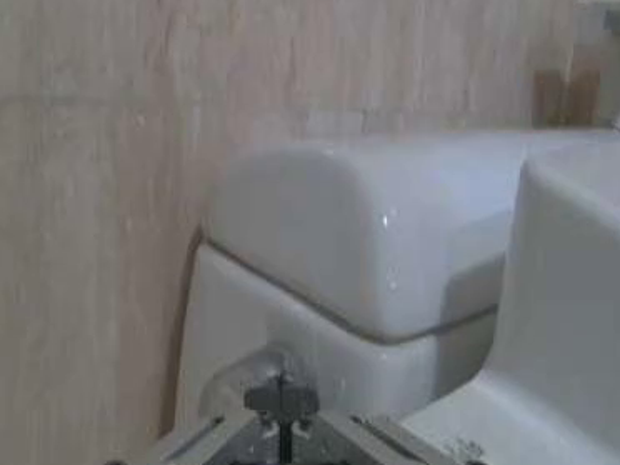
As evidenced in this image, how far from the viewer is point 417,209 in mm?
302

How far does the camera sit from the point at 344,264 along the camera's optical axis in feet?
0.98

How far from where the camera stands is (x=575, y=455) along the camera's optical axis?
9.49 inches

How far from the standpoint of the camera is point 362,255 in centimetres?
29.1

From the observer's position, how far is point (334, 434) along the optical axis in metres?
0.17

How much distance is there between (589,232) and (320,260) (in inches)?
5.27

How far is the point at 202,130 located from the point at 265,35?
75 mm

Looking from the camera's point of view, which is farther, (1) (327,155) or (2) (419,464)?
(1) (327,155)

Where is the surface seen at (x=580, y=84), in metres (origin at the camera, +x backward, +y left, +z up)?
(-0.810, -0.383, 0.159)

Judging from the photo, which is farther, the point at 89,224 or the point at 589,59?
the point at 589,59

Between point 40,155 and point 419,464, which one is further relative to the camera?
point 40,155

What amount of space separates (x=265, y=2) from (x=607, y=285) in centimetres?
28.3

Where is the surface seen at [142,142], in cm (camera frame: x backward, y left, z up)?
(-38.1, 12.1, 4.9)

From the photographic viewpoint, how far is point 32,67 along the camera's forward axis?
322 millimetres

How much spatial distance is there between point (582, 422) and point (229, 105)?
0.930ft

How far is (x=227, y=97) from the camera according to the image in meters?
0.41

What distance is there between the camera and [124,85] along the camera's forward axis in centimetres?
36.2

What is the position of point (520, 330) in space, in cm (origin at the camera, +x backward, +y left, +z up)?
(-25.9, -9.6, -3.4)

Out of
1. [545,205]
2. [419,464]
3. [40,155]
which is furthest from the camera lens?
[40,155]

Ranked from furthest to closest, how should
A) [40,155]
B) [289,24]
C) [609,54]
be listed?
1. [609,54]
2. [289,24]
3. [40,155]

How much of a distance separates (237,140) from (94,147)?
11.4 centimetres

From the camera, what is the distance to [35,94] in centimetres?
32.8

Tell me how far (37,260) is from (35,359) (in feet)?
0.16
